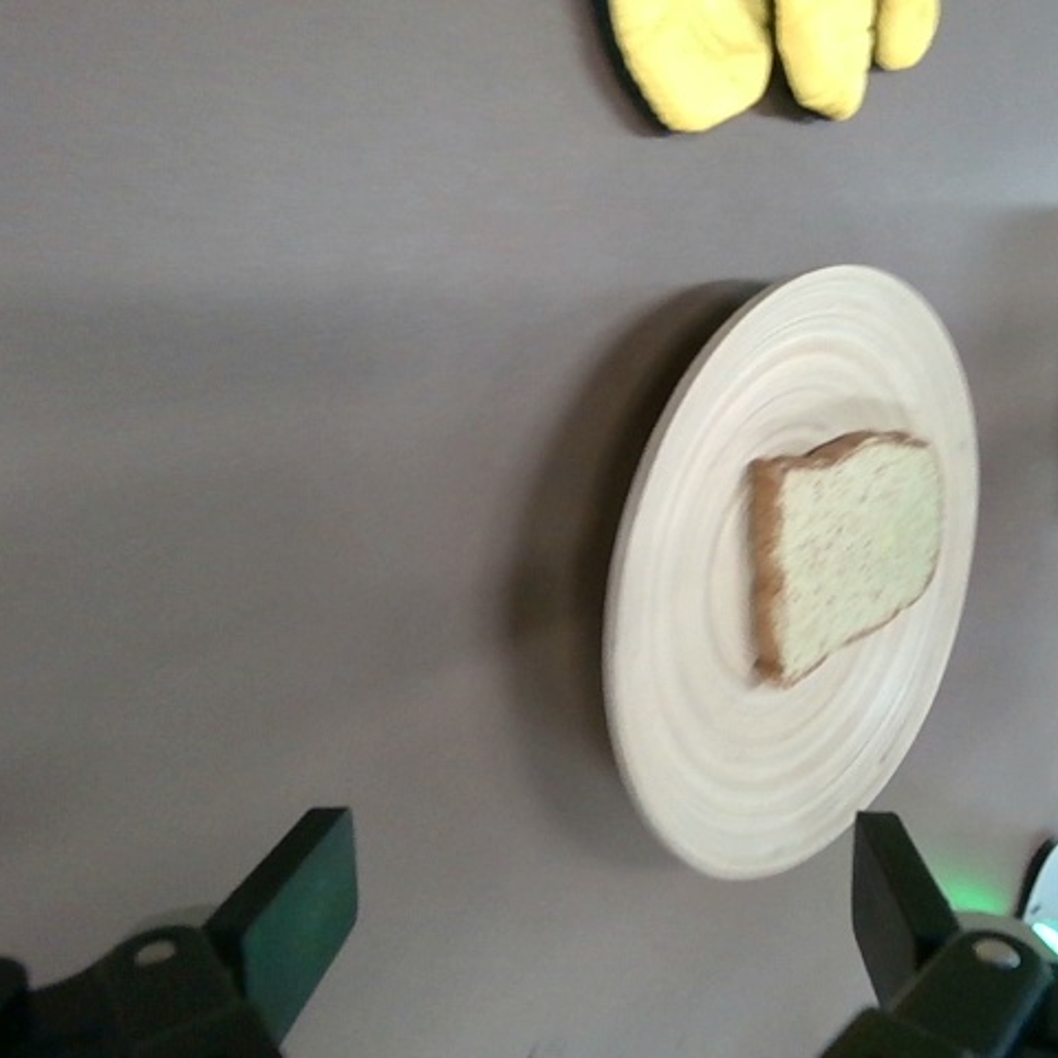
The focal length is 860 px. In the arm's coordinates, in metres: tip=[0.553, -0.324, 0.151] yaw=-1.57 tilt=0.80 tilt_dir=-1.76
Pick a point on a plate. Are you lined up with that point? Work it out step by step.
Plate: pixel (746, 772)
Where the gripper would land if lowered straight down: (279, 664)
Gap right in the image ≈ 0.210 m
Gap up in the image ≈ -0.111 m
Image right, in the arm's axes = (cos(yaw), sin(yaw)) = (cos(-1.57), sin(-1.57)) = (0.001, -1.000)
Image up, in the arm's axes = (-sin(yaw), cos(yaw)) = (1.000, 0.001)
Move = gap right * image right + gap up * image up = 0.210 * (0.001, -1.000) + (-0.111) * (1.000, 0.001) = (-0.111, -0.210) m
New position = tip + move = (0.553, -0.324) + (-0.111, -0.210) = (0.442, -0.534) m
Length of the move = sqrt((-0.111)^2 + (-0.210)^2) = 0.238 m
Lined up (within 0.02 m)? 0.238 >= 0.02, so no
